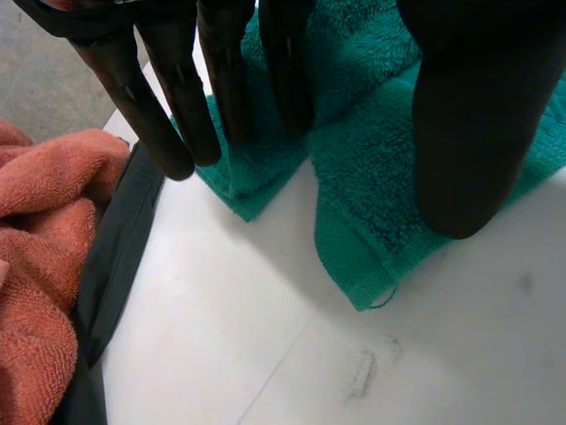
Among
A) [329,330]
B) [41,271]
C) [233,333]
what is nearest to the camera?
[329,330]

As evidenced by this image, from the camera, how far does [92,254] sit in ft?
0.759

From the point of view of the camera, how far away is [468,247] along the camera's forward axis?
10.6cm

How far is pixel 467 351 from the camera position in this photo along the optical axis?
0.094 m

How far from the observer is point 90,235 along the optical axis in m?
0.244

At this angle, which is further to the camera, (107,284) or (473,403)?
(107,284)

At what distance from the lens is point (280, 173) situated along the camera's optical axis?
0.550 ft

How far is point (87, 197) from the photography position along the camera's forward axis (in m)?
0.265

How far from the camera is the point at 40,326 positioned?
191mm

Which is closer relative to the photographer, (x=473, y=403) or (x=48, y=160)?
(x=473, y=403)

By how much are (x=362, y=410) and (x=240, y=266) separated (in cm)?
8.6

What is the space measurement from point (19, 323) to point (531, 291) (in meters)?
0.233

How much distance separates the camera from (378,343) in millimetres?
111

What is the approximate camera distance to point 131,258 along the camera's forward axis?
23.8 centimetres

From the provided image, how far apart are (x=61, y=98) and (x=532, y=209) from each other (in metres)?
0.605

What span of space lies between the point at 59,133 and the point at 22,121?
47 mm

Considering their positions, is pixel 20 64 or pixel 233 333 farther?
pixel 20 64

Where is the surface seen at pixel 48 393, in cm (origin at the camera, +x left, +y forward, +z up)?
(12.2, 17.9, -9.3)

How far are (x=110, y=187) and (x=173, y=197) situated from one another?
6.5 cm

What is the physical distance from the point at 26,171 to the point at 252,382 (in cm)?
21.4

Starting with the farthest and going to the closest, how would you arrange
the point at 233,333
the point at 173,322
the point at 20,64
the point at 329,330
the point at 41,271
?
1. the point at 20,64
2. the point at 41,271
3. the point at 173,322
4. the point at 233,333
5. the point at 329,330

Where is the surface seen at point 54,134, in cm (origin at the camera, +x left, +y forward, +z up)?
(35.2, 52.7, 12.5)

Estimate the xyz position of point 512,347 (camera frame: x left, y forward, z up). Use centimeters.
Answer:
(-5.9, 8.9, -3.4)
